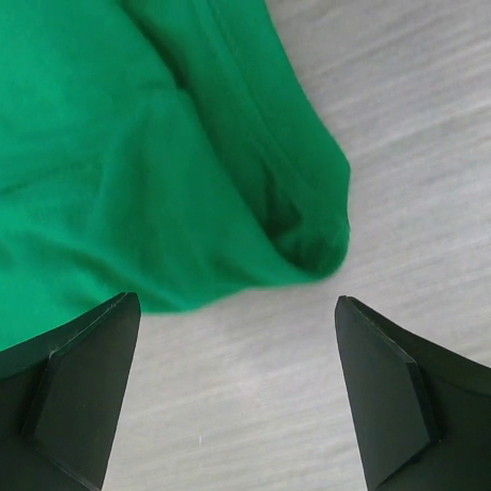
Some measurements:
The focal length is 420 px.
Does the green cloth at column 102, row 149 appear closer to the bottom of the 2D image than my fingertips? no
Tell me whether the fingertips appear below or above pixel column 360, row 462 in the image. above
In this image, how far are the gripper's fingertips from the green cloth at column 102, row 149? 8.3 centimeters
